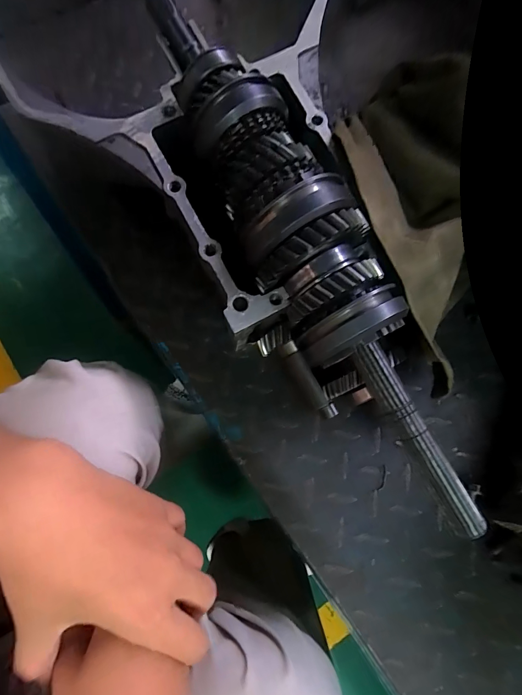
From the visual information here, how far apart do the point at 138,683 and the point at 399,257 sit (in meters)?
0.302

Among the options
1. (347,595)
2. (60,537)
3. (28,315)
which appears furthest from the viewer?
(28,315)

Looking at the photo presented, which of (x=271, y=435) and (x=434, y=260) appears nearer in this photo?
(x=434, y=260)

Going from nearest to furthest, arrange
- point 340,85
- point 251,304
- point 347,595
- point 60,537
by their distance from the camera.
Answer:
point 60,537 < point 251,304 < point 347,595 < point 340,85

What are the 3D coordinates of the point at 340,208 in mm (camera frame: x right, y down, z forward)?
(45, -79, 218)

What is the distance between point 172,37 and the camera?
0.282 metres

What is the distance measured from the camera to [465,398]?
0.337 m

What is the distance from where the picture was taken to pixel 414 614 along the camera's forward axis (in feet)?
0.859

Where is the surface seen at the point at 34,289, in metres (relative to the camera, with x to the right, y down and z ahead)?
(-0.746, -0.179, 1.097)

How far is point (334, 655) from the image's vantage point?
77.8cm

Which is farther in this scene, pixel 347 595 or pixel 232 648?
pixel 347 595

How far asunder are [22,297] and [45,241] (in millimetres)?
223

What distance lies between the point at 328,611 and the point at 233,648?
0.738 meters

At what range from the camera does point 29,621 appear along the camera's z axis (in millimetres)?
156

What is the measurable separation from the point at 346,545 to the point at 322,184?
0.882 feet

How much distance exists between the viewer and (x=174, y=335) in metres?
0.327

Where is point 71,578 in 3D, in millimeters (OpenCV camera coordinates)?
(-98, 119, 156)

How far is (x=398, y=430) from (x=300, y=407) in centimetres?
9.1

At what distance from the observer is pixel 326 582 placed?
0.264 m

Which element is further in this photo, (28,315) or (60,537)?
(28,315)

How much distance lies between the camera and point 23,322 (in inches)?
44.35

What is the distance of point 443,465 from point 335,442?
0.335 ft

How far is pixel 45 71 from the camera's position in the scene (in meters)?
0.470
